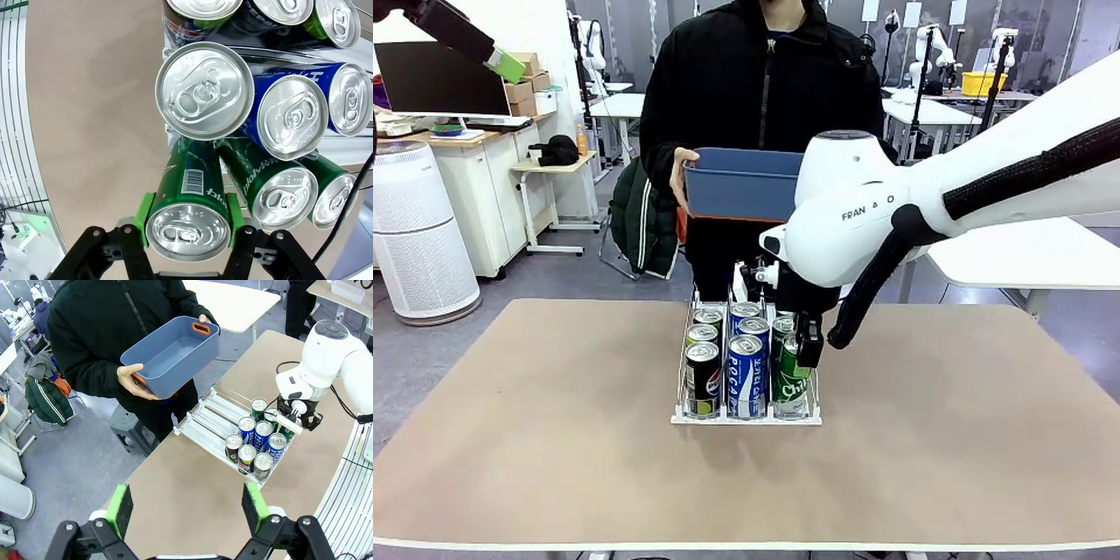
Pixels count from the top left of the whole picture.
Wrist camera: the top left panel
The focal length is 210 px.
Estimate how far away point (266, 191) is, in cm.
12.5
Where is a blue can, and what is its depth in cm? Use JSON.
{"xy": [288, 113], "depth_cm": 11.0}
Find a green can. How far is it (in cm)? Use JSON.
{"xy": [189, 204], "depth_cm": 10.1}
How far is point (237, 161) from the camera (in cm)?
16.5
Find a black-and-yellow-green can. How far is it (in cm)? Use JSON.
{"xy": [197, 15], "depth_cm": 10.7}
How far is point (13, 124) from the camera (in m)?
0.370
